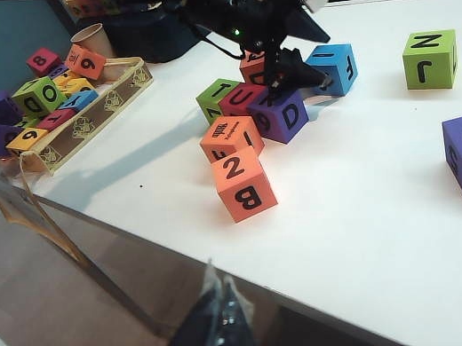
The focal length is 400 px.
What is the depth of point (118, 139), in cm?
66.9
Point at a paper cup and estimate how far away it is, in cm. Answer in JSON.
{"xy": [91, 37], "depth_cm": 87.0}
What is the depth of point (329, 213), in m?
0.399
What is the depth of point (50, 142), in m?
0.648
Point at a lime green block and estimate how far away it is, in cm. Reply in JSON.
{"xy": [429, 53], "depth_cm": 45.7}
